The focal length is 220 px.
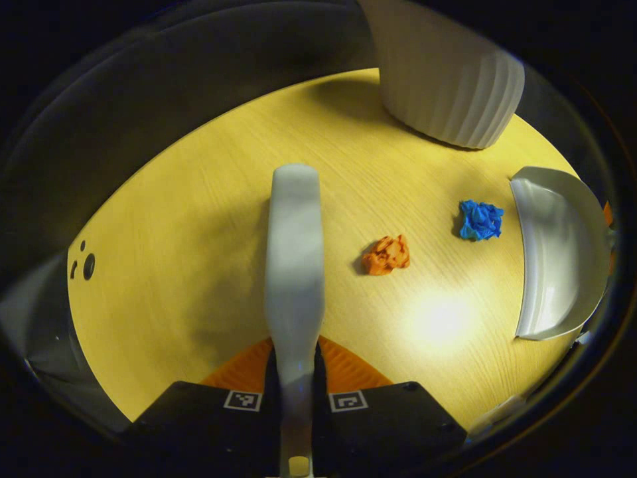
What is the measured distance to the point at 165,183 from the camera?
22.5 cm

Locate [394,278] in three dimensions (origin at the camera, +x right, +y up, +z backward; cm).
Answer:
(6.1, -3.5, -15.8)

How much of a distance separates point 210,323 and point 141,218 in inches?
7.60

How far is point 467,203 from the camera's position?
17.0 centimetres

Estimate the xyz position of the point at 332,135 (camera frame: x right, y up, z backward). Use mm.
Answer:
(19, 134, -218)

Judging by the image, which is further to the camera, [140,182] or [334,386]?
[140,182]

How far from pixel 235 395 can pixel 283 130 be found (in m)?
0.285

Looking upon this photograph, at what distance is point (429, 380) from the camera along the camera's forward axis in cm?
12.1

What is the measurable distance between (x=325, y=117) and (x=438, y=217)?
7.61 inches

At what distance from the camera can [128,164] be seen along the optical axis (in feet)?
0.702

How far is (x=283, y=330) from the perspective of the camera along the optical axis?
0.356 ft

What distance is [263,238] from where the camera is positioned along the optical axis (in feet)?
0.592

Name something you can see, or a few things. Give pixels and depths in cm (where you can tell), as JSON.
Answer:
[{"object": "yellow desktop", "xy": [187, 219], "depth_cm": 19.8}, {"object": "dustpan", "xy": [559, 259]}, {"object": "blue wad", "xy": [480, 220]}, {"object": "white ribbed garbage bin", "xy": [446, 79]}, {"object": "orange paper wad", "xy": [387, 255], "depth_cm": 14.9}, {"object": "small grey broom", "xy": [294, 265], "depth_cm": 12.3}]

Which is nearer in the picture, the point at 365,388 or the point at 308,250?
the point at 365,388

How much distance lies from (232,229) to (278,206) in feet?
0.238

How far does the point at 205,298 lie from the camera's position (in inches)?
6.47

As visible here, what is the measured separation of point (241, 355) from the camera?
0.344 ft

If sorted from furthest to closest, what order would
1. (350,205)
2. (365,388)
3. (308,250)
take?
1. (350,205)
2. (308,250)
3. (365,388)
